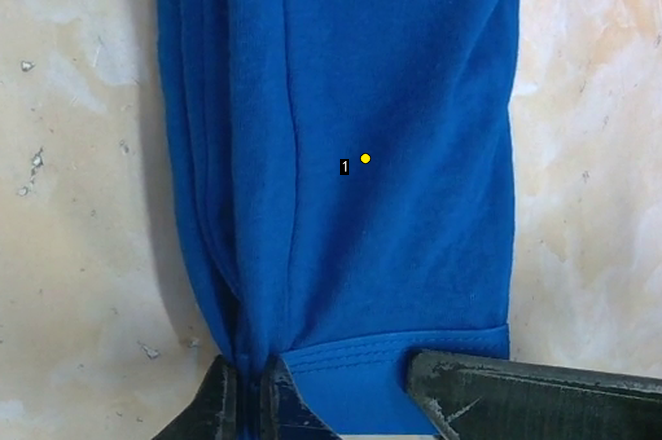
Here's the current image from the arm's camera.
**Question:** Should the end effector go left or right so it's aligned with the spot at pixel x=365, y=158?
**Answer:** right

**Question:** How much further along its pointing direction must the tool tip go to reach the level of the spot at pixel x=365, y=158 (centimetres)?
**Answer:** 4.1

